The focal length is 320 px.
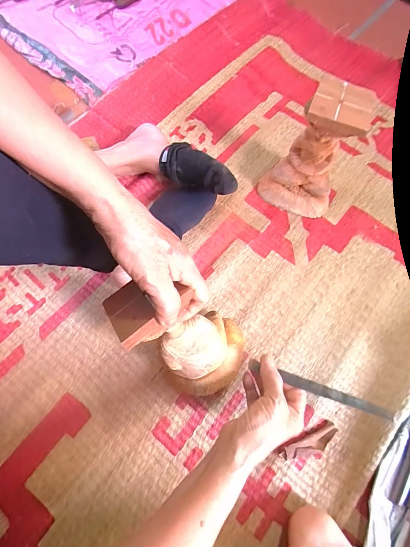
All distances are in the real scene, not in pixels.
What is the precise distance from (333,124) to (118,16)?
57.5cm

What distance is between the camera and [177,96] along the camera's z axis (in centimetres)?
62.0

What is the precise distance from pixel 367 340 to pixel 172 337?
30.6 centimetres

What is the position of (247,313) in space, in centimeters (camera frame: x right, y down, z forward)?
(6.5, 6.1, 49.0)

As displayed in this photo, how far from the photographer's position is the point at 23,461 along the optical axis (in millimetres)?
408

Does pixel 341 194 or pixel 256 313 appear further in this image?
pixel 341 194

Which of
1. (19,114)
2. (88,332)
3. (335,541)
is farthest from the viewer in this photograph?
(88,332)

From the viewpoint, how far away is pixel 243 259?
514 millimetres

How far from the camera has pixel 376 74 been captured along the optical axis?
25.90 inches

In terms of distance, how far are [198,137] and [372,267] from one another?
0.376m

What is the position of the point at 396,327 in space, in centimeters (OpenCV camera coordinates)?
(28.8, 8.1, 48.5)

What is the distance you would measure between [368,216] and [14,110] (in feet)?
1.736

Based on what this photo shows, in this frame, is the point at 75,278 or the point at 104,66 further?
the point at 104,66

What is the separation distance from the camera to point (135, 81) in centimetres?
62.9

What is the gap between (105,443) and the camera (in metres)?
0.419

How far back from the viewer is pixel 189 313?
31.5cm

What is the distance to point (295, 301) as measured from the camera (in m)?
0.497

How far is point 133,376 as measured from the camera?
17.77 inches

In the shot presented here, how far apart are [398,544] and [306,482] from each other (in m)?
0.120

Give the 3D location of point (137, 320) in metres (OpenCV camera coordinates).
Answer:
(-0.061, 0.042, 0.293)

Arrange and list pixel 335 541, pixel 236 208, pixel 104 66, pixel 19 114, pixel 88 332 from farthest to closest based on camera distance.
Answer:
pixel 104 66
pixel 236 208
pixel 88 332
pixel 335 541
pixel 19 114

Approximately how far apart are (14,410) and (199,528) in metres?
0.290

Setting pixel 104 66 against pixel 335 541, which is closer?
pixel 335 541
